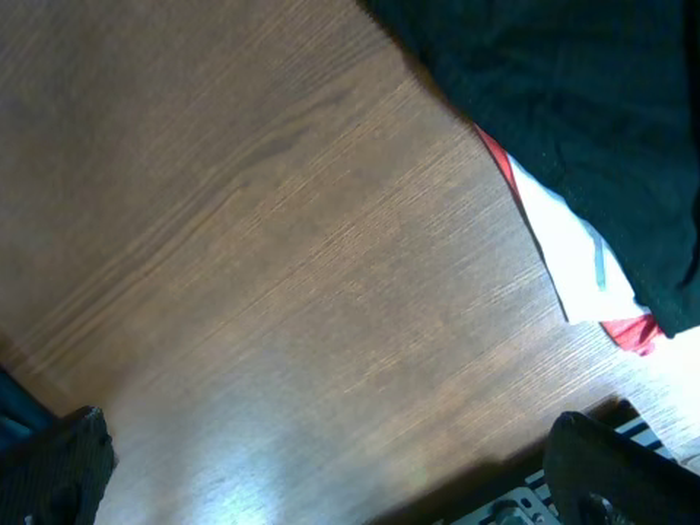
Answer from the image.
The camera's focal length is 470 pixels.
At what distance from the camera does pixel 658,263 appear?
approx. 32 cm
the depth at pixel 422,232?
approx. 36 cm
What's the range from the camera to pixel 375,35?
approx. 32 cm
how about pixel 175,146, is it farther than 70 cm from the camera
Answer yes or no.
no
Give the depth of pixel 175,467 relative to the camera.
approx. 44 cm
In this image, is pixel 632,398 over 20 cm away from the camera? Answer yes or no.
yes
